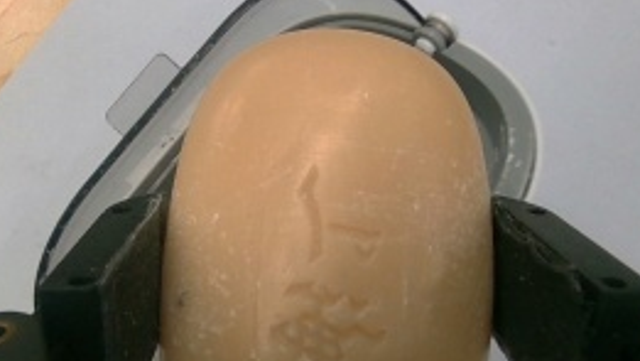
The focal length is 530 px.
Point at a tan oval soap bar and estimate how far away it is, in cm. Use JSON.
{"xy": [327, 259], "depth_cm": 8.2}
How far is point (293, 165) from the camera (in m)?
0.085
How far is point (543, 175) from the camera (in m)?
0.178
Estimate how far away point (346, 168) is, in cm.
8.5
